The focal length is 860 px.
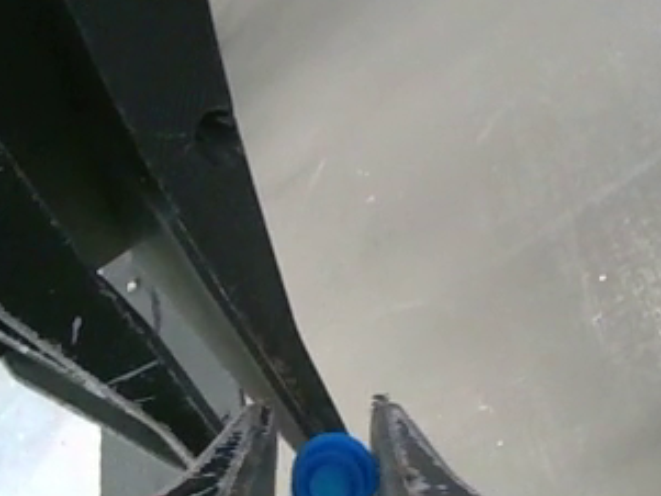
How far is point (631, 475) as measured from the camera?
0.281 meters

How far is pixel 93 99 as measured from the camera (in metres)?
0.136

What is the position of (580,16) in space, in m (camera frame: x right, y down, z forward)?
(0.111, -0.102, 0.384)

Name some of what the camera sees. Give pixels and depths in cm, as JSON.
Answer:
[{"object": "blue cap", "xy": [337, 479], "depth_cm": 12.5}]

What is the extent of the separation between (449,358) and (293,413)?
21.1cm

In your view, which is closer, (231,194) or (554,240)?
(231,194)

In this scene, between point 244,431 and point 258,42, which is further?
point 258,42

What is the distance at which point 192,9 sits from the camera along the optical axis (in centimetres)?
12.9

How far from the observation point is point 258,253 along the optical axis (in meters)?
0.148

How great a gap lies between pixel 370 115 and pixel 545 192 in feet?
0.435

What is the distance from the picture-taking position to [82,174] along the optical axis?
0.161 meters

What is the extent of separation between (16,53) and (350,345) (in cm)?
28.3

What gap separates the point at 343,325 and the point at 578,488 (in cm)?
14.9

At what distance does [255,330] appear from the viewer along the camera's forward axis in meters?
0.149

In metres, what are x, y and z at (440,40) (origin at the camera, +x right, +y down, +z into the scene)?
(0.056, -0.105, 0.447)

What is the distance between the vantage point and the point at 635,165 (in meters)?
0.332

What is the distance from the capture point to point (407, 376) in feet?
1.210
